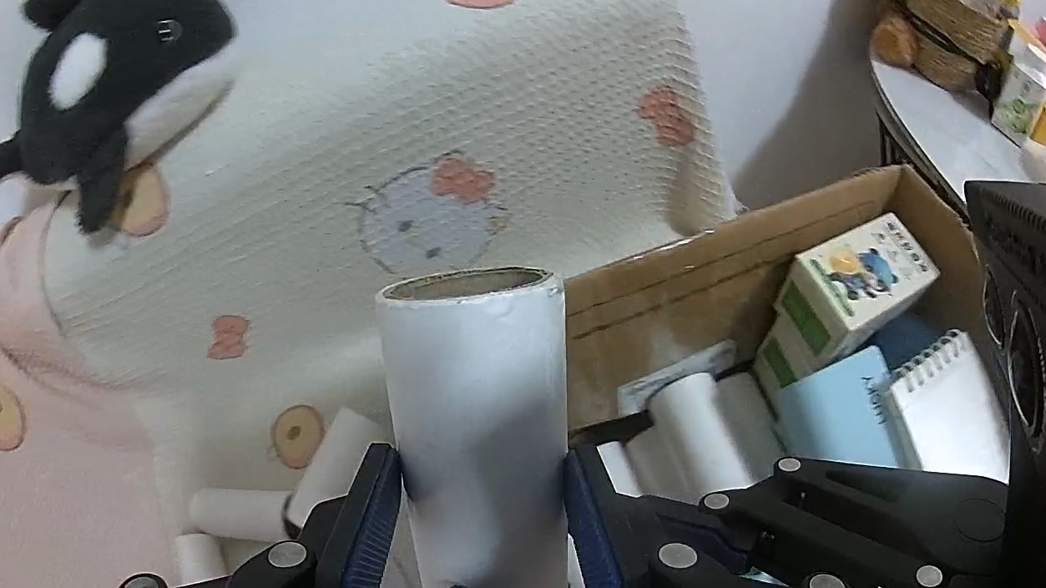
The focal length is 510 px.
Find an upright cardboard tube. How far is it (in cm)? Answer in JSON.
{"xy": [473, 423], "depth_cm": 10.6}
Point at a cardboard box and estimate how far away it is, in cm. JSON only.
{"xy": [709, 280], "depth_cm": 22.9}
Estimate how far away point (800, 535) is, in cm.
10.0
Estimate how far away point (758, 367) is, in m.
0.29
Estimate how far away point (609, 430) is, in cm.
31.2
